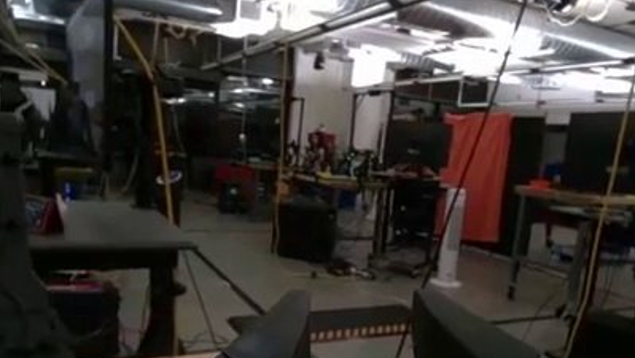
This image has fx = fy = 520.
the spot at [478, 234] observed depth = 5.33 m
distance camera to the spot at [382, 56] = 5.58 m
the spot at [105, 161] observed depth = 1.03 m
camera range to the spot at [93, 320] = 2.34 m
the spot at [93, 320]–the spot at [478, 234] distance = 4.04 m
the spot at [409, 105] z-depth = 5.51 m
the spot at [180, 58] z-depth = 5.64 m
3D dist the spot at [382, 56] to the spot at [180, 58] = 2.16 m
